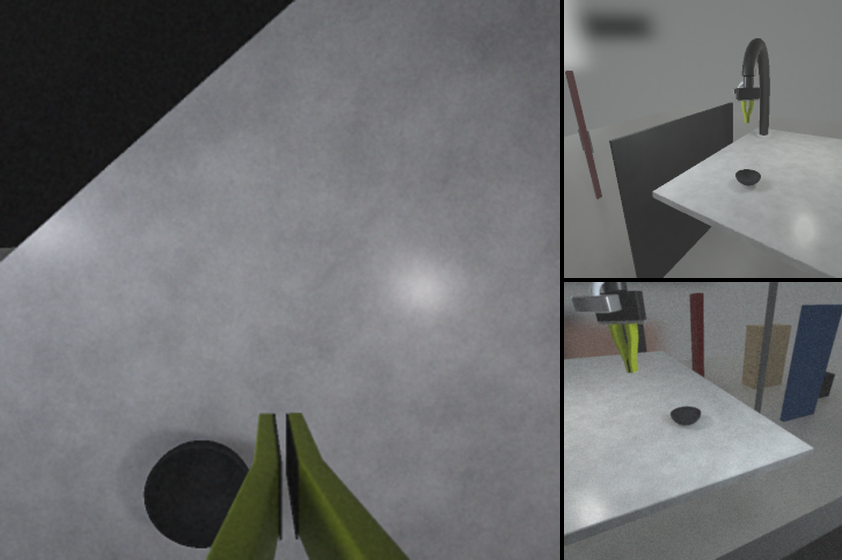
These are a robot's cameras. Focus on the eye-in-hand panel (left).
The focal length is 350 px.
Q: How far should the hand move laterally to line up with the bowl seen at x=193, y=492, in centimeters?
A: left by 7.1cm
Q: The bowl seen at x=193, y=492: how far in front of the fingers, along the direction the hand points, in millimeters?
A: 214mm
